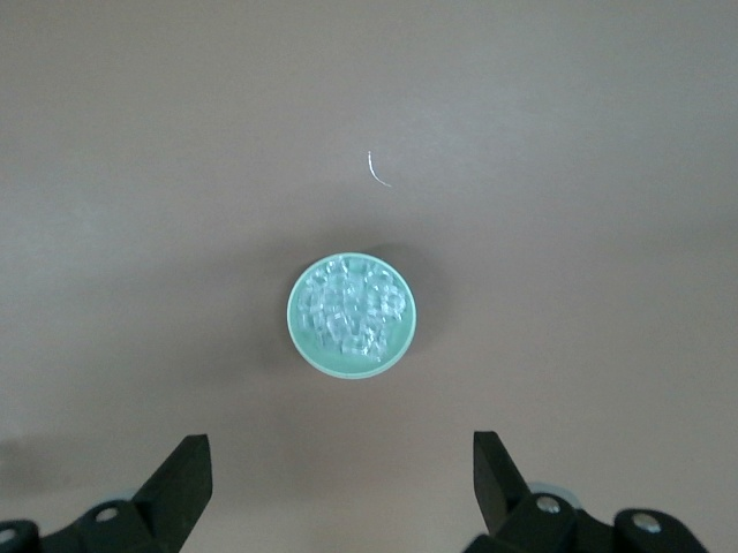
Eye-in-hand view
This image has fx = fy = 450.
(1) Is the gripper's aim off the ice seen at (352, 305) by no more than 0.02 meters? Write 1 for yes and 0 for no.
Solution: 1
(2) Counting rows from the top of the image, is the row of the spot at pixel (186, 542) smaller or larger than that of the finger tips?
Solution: larger
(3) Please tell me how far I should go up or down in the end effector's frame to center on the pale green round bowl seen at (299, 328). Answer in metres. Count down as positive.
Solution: 0.031
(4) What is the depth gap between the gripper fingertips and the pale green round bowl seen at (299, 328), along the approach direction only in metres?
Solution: 0.314
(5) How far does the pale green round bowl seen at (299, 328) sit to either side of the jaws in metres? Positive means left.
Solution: 0.064
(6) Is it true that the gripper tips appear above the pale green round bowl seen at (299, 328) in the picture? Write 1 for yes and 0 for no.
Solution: 0
